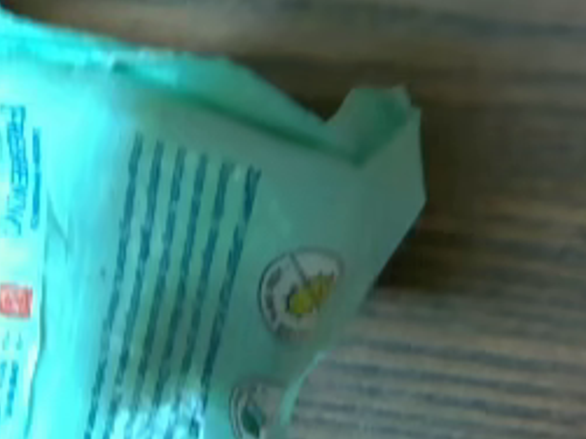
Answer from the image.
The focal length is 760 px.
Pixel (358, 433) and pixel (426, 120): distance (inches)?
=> 2.1
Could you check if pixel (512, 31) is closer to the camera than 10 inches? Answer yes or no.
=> yes
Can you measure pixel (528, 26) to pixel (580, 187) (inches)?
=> 1.0
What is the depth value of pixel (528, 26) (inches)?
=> 4.6
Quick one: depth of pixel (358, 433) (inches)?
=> 5.3
